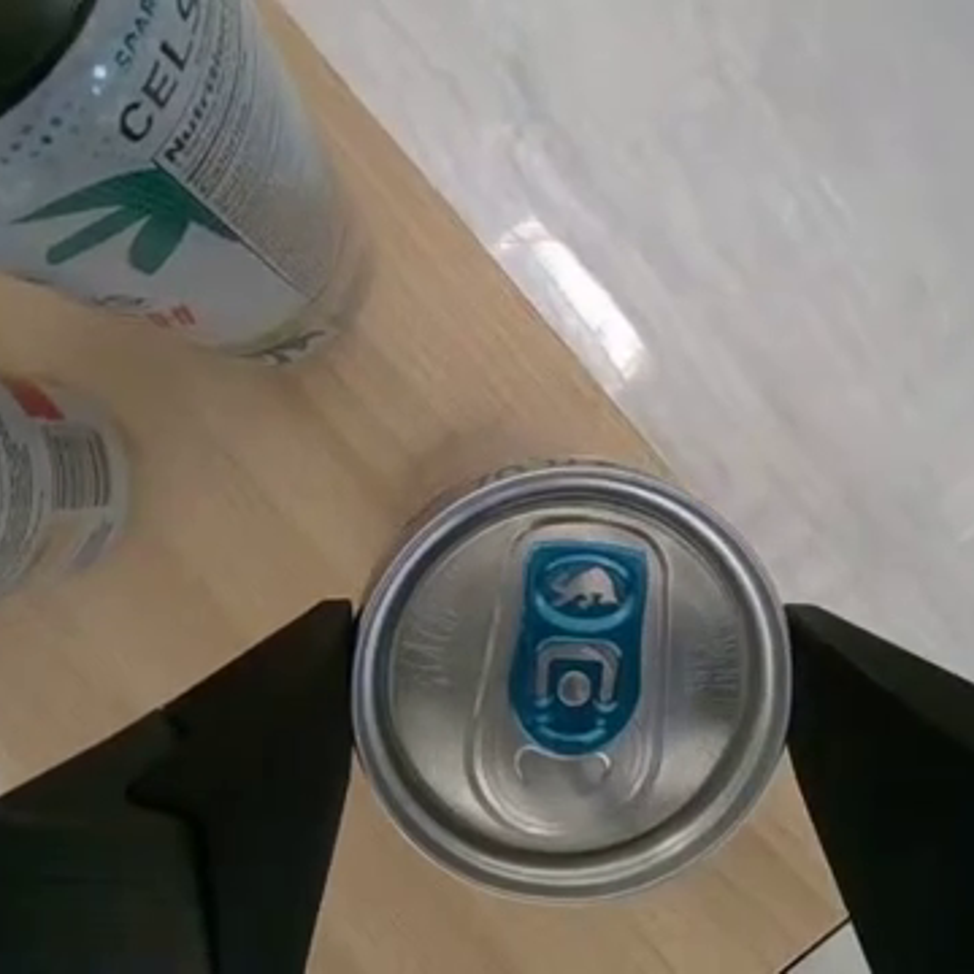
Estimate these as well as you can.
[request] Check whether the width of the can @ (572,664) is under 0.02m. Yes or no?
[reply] no
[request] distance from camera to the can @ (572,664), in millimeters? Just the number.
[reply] 99
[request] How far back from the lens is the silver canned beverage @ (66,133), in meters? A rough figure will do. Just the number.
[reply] 0.09
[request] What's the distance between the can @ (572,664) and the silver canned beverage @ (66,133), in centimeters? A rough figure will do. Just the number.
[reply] 8
